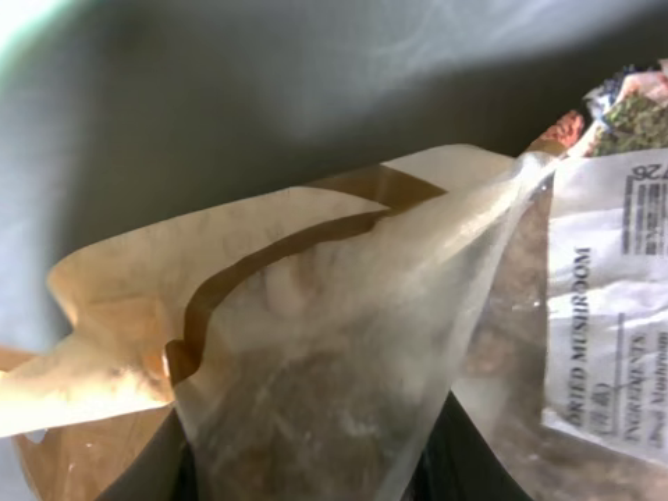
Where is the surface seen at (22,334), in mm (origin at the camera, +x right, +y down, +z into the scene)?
(-91, 25, 124)

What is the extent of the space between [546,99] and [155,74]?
92 millimetres

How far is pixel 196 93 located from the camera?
0.324 feet

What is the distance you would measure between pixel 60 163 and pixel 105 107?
0.018 metres

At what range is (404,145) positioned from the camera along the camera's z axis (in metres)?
0.113

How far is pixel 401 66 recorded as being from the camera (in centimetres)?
10.4

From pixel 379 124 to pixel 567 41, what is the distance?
46mm

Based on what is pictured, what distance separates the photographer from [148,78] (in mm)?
95

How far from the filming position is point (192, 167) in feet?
0.352

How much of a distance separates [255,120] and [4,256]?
0.075 metres

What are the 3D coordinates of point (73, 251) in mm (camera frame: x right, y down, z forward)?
(-69, 0, 113)

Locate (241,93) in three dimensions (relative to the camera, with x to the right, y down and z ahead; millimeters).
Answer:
(-21, -35, 101)

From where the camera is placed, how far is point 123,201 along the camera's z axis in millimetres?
108

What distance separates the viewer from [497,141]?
0.381 ft

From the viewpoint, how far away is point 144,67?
0.307ft

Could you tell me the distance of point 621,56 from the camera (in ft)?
0.369

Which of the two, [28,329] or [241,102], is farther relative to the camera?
[28,329]

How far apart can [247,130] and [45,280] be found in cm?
6.9

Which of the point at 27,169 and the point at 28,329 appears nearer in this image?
the point at 27,169

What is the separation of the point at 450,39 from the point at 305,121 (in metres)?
0.037

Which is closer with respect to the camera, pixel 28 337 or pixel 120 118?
pixel 120 118
